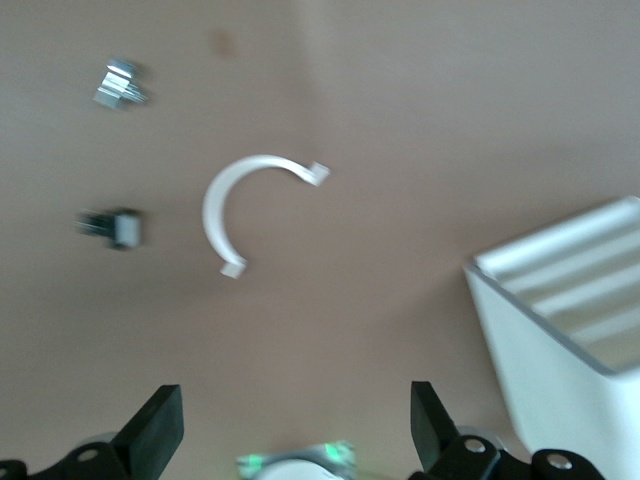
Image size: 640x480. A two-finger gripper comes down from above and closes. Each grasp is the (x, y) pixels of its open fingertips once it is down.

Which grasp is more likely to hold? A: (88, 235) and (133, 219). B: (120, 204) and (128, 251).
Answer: B

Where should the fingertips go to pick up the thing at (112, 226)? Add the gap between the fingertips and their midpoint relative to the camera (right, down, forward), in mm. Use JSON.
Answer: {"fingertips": [[113, 197], [119, 256]], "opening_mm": 82, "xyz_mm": [-277, -22, 518]}

